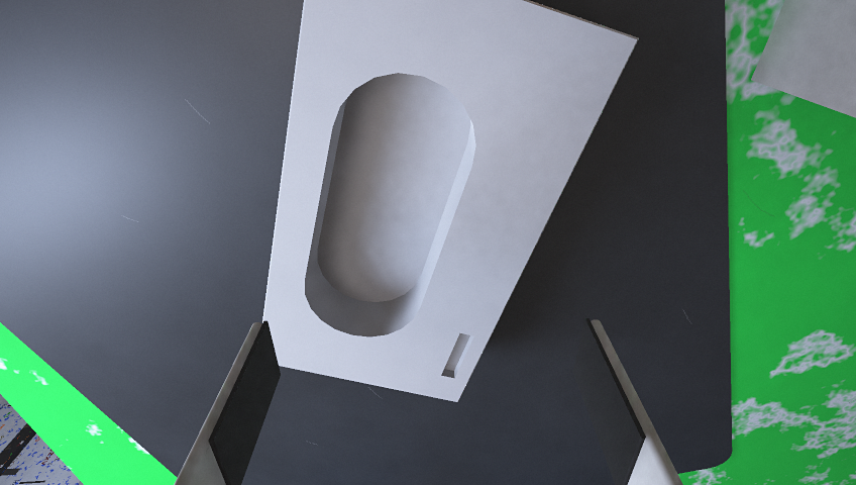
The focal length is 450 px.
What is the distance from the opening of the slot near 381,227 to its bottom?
2.3 cm
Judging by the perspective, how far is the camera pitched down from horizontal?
58 deg
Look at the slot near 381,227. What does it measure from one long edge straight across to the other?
4.6 cm
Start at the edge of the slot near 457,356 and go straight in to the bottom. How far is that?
0.4 cm
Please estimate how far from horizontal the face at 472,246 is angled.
0 deg
